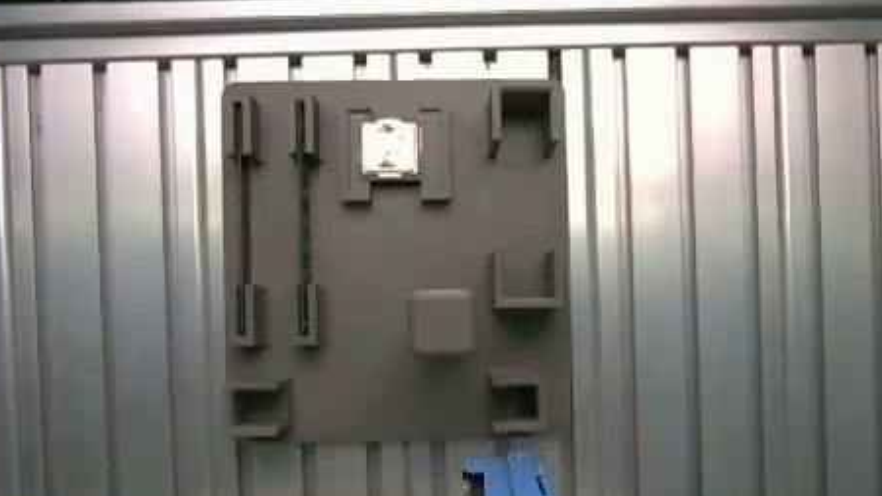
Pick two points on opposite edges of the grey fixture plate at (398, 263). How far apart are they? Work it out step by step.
Actual size: about 21.8 cm
Opposite edges: (388, 81), (402, 442)
Apparent size = sqrt((402 - 388)^2 + (442 - 81)^2) = 361 px
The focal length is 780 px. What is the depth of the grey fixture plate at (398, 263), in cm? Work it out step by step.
Depth = focal length * actual size / apparent size = 780 * 21.8 / 361 = 47.1 cm
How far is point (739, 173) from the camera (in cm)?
48.3
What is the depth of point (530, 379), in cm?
43.1
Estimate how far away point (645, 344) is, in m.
0.482
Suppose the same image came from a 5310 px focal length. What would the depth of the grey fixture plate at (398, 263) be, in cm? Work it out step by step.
Depth = focal length * actual size / apparent size = 5310 * 21.8 / 361 = 320.7 cm
